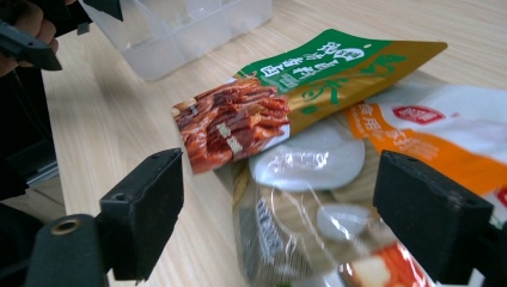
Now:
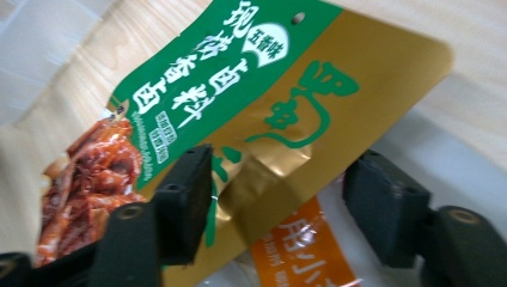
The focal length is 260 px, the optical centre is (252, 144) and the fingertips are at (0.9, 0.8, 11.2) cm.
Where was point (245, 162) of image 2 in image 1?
[351, 81]
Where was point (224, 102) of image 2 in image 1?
[327, 70]
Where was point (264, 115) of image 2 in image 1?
[356, 71]
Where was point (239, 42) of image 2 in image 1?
[330, 55]
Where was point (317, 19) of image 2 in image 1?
[379, 45]
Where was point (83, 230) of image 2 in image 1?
[231, 115]
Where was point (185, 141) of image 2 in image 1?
[308, 80]
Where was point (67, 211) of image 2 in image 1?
[215, 110]
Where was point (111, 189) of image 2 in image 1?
[252, 100]
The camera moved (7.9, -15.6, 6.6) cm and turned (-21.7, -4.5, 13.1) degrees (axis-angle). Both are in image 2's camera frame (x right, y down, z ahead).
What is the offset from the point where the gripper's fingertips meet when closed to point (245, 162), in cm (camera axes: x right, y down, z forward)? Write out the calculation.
In image 1: (351, 81)
Lens distortion: small
With the camera's turn undone = (351, 81) rotated by (21.7, 4.5, -13.1) degrees = (365, -76)
Disparity in y = -76 − 162 = -238 px
Pixels from centre = -76 − 144 = -220 px
Depth = (focal length × move down − pixels from centre × move ahead) ÷ disparity = (260 × (-15.6) − (-220) × 6.6) ÷ (-238) = (-4056 − (-1452)) ÷ (-238) = -2604 ÷ (-238) = 10.9 cm
Right of the camera = (x − centre x) × depth ÷ focal length = (245 − 252) × 10.9 ÷ 260 = -0.3 cm
Down from the camera = (y − centre y) × depth ÷ focal length = (162 − 144) × 10.9 ÷ 260 = 0.8 cm
Offset = (right, down, depth) − fingertips = (-0.3, 0.8, 10.9) − (0.9, 0.8, 11.2) = (-1.2, 0.0, -0.3) cm
Between the fingers? yes
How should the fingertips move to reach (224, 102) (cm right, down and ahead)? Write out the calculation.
In image 1: (327, 70)
Lens distortion: small
With the camera's turn undone = (327, 70) rotated by (21.7, 4.5, -13.1) degrees = (333, -83)
Disparity in y = -83 − 102 = -185 px
Pixels from centre = -83 − 144 = -227 px
Depth = (focal length × move down − pixels from centre × move ahead) ÷ disparity = (260 × (-15.6) − (-227) × 6.6) ÷ (-185) = (-4056 − (-1498.2)) ÷ (-185) = -2557.8 ÷ (-185) = 13.8 cm
Right of the camera = (x − centre x) × depth ÷ focal length = (224 − 252) × 13.8 ÷ 260 = -1.5 cm
Down from the camera = (y − centre y) × depth ÷ focal length = (102 − 144) × 13.8 ÷ 260 = -2.2 cm
Offset = (right, down, depth) − fingertips = (-1.5, -2.2, 13.8) − (0.9, 0.8, 11.2) = (-2.4, -3.0, 2.6) cm
Between the fingers? no
